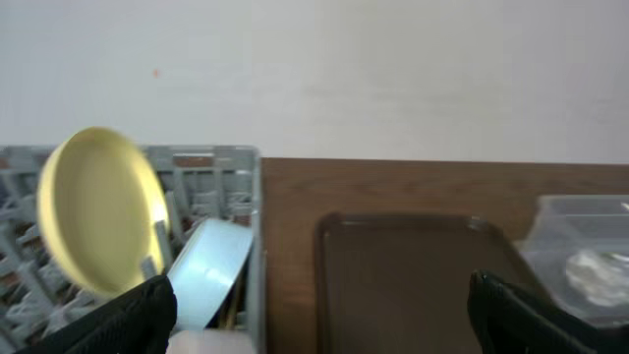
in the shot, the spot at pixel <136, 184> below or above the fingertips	Above.
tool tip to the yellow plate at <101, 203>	34 cm.
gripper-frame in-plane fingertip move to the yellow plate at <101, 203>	Left by 23 cm / down by 10 cm.
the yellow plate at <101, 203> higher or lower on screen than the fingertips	Higher.
